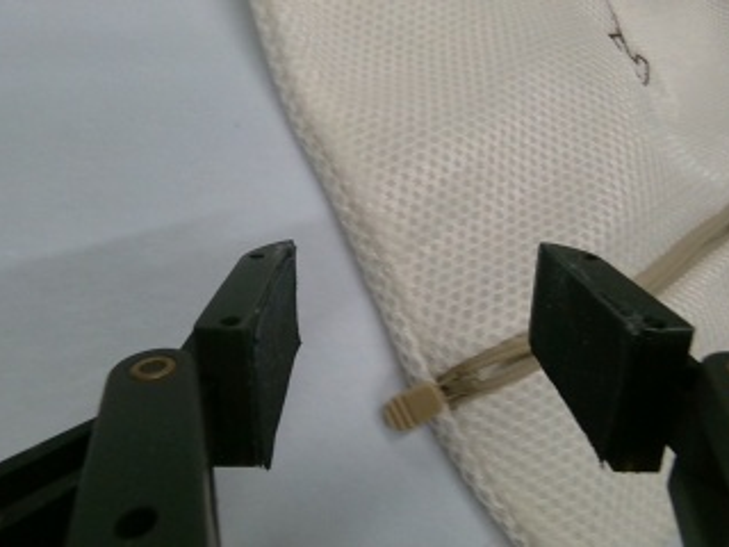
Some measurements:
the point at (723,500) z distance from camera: 6.2 cm.
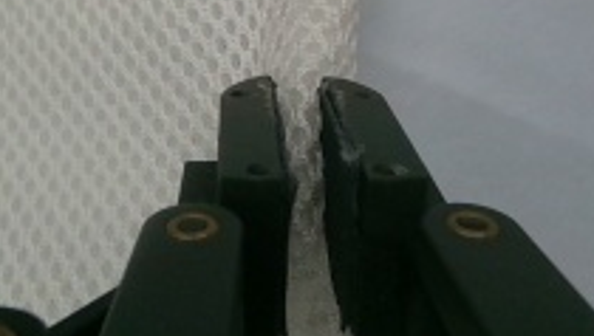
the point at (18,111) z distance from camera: 12.3 cm.
